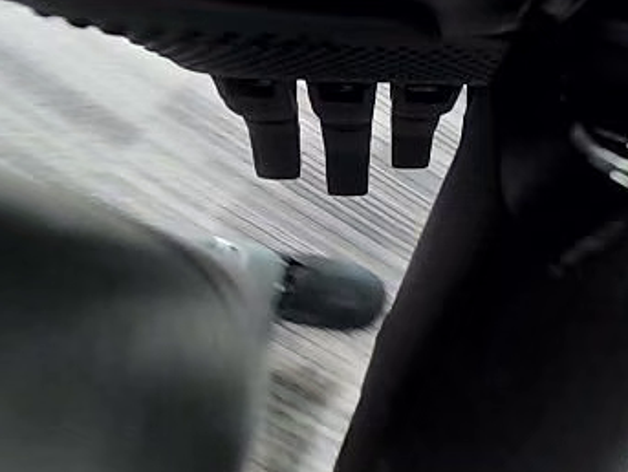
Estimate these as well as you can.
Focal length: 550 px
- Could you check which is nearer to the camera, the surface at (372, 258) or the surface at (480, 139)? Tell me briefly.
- Pretty sure it's the surface at (480, 139).
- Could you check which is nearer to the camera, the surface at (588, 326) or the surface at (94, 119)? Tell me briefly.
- Pretty sure it's the surface at (588, 326).
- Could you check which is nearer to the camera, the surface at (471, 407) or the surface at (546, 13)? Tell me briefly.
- Pretty sure it's the surface at (546, 13).
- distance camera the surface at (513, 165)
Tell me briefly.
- 6.7 centimetres, roughly.
